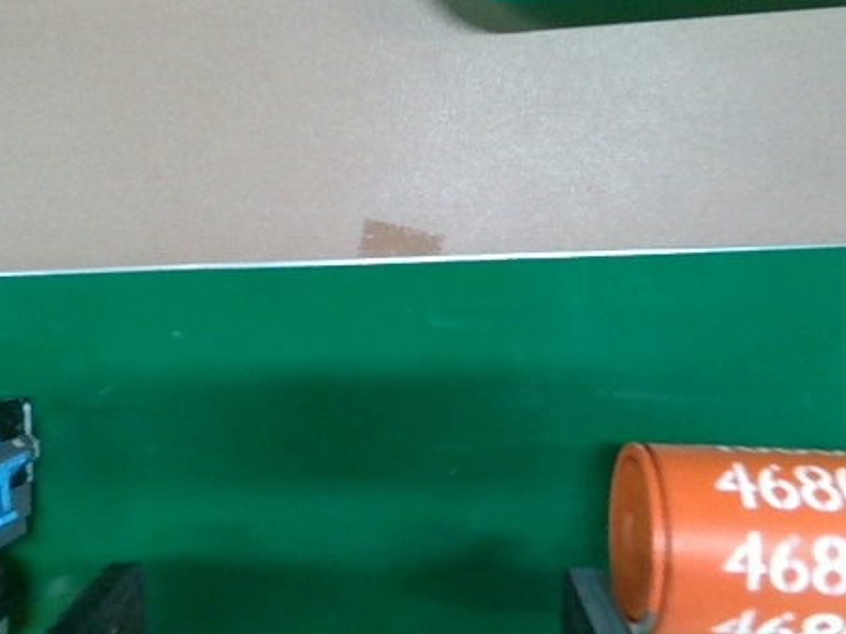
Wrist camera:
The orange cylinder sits 4 inches from the gripper's fingertips.
